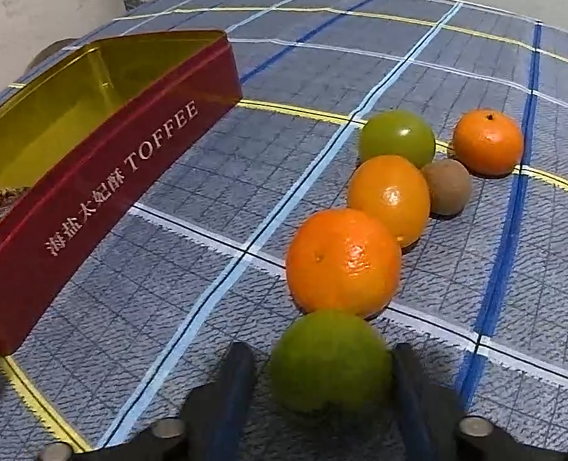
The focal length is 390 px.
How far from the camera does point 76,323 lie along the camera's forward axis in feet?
0.519

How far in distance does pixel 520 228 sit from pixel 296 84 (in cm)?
18.5

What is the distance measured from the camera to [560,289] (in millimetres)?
132

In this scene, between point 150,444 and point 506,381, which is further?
point 506,381

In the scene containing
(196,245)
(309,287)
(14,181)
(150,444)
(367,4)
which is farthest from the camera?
(367,4)

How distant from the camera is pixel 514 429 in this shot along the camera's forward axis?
100 mm

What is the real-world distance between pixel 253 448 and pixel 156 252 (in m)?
0.102

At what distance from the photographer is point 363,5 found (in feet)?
1.319

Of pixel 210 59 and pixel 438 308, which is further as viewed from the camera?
pixel 210 59

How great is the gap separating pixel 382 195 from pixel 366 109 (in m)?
0.114

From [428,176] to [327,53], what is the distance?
0.197 meters

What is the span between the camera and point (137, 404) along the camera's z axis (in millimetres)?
130

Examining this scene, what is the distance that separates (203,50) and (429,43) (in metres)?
0.207

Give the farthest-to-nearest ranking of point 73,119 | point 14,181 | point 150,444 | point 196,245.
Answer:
point 73,119 > point 14,181 > point 196,245 > point 150,444

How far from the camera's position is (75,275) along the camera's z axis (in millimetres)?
179

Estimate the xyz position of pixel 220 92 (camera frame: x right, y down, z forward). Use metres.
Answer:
(-0.043, -0.091, 0.246)

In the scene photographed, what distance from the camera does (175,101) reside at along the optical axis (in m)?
0.211

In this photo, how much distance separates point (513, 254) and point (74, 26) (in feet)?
6.231

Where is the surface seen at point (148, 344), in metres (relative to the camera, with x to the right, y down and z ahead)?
(-0.055, 0.045, 0.147)

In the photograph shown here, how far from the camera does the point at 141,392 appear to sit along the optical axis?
133 mm

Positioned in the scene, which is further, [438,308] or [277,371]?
[438,308]

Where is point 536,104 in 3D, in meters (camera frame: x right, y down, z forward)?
(0.176, -0.093, 0.224)

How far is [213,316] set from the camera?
0.495 ft
